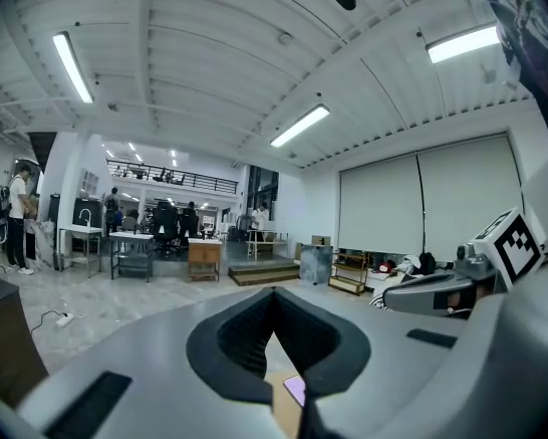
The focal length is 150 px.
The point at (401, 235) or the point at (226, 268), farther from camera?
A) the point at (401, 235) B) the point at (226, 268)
B
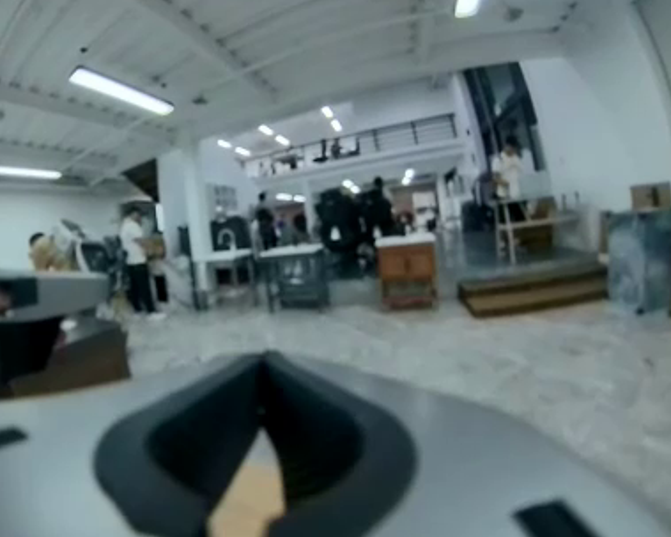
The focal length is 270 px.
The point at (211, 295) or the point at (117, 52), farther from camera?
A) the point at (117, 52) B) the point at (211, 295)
B
